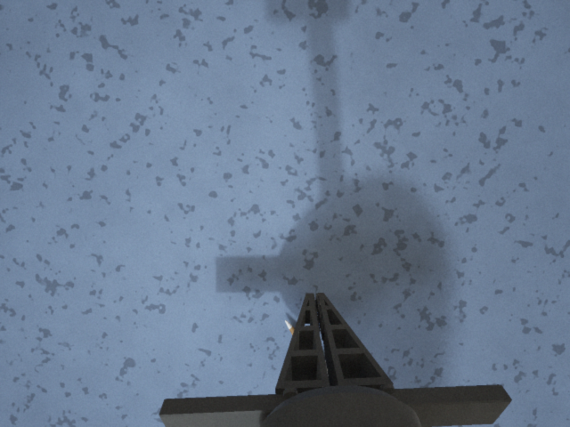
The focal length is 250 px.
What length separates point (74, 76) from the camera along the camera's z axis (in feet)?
0.50

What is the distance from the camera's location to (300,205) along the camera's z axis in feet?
0.51

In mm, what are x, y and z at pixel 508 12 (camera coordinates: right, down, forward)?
(128, -115, 145)

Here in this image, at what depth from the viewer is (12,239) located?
0.16 meters

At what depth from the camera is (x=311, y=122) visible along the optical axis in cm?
15.2

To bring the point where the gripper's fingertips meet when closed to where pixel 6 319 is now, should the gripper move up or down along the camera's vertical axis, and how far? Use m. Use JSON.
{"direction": "down", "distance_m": 0.019}

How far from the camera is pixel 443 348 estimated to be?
0.532 ft

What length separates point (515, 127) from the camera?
0.15m

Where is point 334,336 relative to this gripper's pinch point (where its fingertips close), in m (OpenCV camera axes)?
(0.007, 0.011, -0.025)

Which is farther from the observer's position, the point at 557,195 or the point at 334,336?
the point at 557,195

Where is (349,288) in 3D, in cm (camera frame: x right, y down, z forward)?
(4.1, 4.8, 16.0)

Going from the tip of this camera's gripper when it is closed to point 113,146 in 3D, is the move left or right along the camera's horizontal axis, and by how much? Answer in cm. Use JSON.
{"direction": "left", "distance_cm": 12.3}

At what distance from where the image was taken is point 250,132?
0.15 m

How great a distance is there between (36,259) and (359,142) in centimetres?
21.5

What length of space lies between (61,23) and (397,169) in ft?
0.71

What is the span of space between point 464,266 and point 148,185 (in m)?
0.20

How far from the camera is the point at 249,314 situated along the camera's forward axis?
0.16 metres

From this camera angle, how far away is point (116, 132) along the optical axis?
0.504 ft

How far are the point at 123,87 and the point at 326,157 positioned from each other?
0.13 m

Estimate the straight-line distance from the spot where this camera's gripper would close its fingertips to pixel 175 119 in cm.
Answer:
13.6

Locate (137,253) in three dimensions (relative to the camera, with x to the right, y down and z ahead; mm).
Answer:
(-93, 25, 160)

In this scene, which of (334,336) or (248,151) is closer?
(334,336)

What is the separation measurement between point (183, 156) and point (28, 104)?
9.9cm

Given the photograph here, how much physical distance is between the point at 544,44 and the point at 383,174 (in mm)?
118
